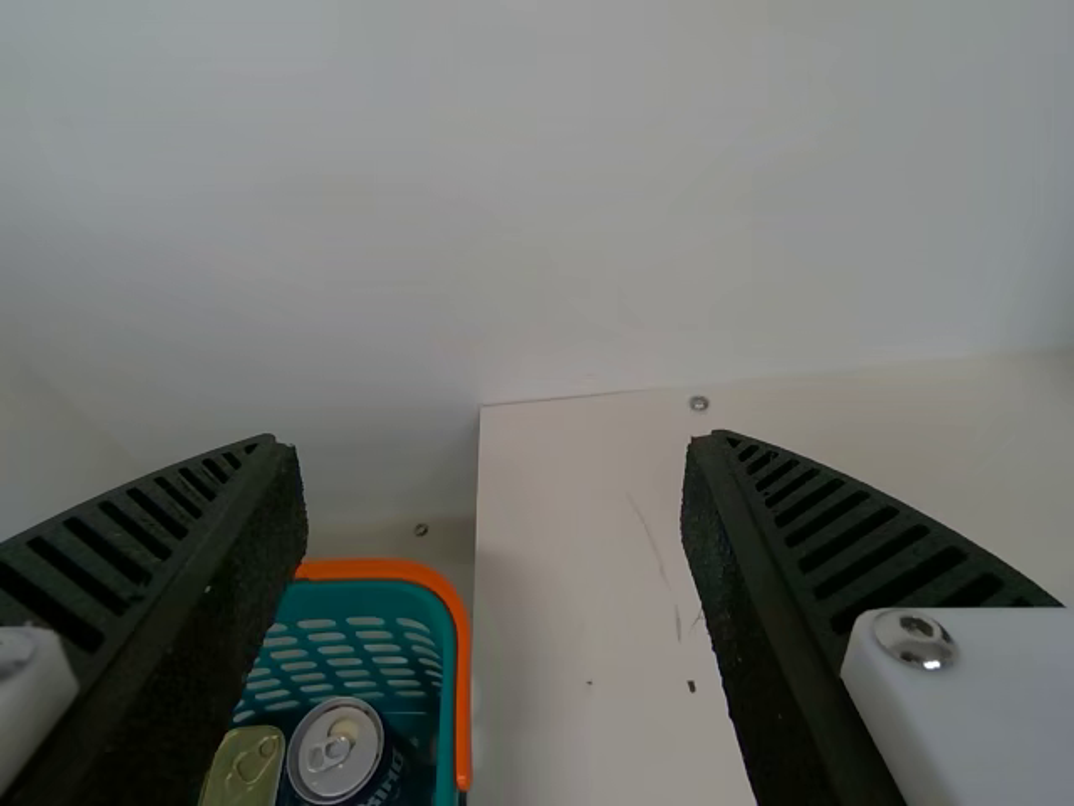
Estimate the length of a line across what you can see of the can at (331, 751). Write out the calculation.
Actual size ≈ 6.3 cm
Opposite edges: (289, 751), (403, 751)
Size in the image = 403 - 289 = 114 px
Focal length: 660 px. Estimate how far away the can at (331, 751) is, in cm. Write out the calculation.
Depth = focal length * actual size / size in the image = 660 * 6.3 / 114 = 36.5 cm
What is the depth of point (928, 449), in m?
0.45
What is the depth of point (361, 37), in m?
0.33
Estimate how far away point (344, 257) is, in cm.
41.8
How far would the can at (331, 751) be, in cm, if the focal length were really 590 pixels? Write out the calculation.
Depth = focal length * actual size / size in the image = 590 * 6.3 / 114 = 32.6 cm
